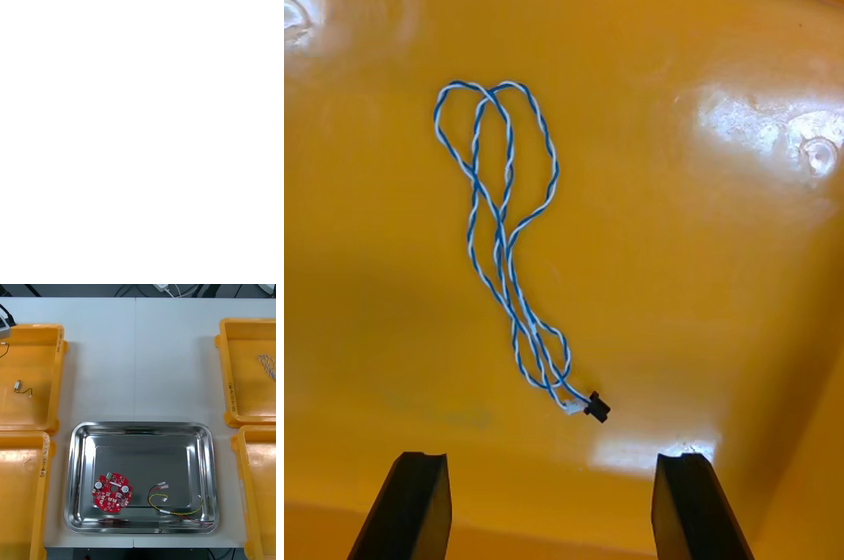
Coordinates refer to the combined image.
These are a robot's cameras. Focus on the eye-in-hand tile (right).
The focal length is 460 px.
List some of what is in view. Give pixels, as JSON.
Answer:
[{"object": "blue-and-white cable", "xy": [499, 232]}]

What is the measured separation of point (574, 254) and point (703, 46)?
0.304 feet

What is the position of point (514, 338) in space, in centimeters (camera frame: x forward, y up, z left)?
(19.9, -2.4, 2.1)

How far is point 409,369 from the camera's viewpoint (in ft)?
0.669

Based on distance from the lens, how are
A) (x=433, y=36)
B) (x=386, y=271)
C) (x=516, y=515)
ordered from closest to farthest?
(x=433, y=36) < (x=386, y=271) < (x=516, y=515)

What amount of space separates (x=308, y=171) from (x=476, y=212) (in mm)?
66

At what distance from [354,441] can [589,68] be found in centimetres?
19.3

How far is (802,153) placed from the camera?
0.181m

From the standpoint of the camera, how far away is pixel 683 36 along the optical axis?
0.162 m

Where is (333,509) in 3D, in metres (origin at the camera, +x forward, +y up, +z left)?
(0.228, -0.111, 0.112)

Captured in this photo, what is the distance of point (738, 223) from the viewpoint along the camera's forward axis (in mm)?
190

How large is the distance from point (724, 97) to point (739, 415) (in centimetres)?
14.6

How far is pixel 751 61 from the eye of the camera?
0.167 m

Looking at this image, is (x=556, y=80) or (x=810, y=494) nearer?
(x=556, y=80)

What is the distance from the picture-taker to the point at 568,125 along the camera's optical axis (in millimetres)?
171

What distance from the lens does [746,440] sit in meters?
0.231

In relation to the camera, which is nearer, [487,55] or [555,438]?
[487,55]

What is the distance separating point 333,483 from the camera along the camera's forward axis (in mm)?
223
